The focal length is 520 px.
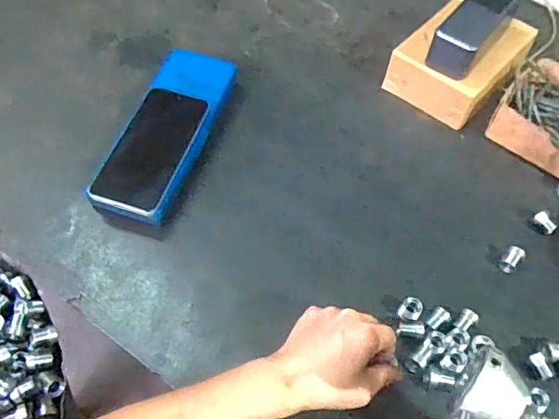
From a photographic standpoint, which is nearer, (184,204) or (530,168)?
(184,204)

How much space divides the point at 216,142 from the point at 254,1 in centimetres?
29.9

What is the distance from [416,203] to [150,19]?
1.536ft

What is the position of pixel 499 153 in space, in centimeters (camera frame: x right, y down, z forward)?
(26.8, -6.8, 64.9)

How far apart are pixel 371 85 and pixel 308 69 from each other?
88mm

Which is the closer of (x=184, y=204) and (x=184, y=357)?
(x=184, y=357)

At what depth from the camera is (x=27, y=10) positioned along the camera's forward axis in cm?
69.5

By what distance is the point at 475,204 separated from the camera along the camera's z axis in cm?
60.7

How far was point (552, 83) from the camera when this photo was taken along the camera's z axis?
0.67 meters

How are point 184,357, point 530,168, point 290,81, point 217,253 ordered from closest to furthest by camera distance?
point 184,357, point 217,253, point 530,168, point 290,81

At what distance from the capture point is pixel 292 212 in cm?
56.6

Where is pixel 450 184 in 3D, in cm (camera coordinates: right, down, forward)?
(20.2, -2.9, 62.4)

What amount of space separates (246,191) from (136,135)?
0.441ft

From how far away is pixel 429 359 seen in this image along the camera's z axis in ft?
1.56

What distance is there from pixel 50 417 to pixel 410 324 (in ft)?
1.16

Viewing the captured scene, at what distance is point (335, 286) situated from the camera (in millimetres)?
524

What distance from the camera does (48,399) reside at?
471 millimetres

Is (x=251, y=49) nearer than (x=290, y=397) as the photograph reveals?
No

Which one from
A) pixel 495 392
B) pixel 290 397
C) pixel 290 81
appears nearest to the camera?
pixel 495 392

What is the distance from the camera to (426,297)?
1.736 feet

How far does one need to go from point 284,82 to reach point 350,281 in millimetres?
305

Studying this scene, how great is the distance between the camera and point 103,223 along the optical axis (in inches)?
21.50

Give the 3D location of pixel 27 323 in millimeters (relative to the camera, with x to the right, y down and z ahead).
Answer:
(-255, 116, 506)
